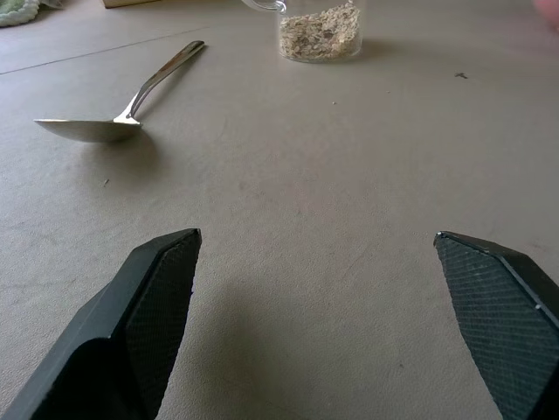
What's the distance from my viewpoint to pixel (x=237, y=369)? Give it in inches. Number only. 3.7
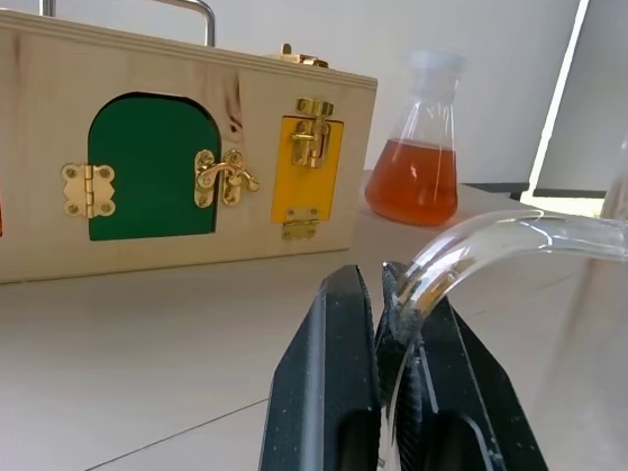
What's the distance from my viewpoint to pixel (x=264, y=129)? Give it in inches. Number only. 10.5
